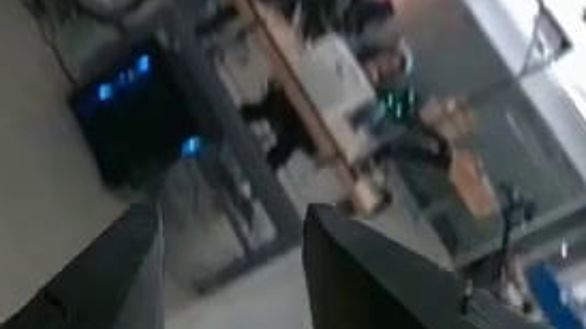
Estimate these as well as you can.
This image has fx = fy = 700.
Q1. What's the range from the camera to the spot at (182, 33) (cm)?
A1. About 289.5 cm

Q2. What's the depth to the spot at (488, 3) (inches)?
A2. About 173.6 in

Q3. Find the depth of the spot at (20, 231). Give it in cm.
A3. About 216.4 cm

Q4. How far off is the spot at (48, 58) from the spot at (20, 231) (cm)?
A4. About 101.9 cm

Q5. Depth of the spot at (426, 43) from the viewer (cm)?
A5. About 450.9 cm

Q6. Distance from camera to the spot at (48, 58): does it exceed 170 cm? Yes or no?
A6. Yes

